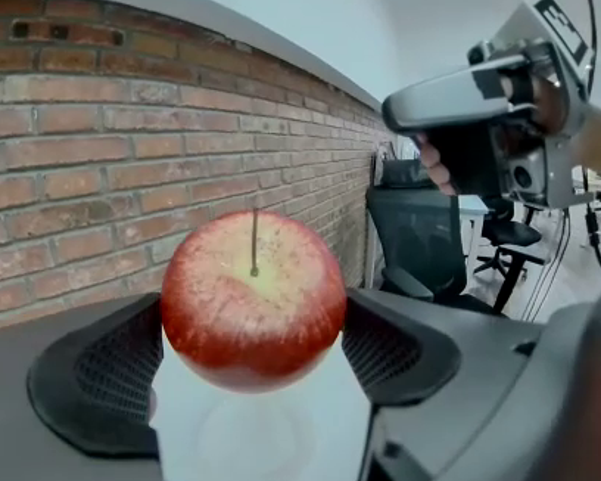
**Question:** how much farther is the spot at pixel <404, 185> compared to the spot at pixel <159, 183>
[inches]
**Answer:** around 28.0 inches

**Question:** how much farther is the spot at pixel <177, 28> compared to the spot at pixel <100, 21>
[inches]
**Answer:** around 5.1 inches

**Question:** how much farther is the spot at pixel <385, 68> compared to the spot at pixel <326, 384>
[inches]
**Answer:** around 41.5 inches

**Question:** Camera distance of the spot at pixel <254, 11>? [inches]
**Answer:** around 12.7 inches

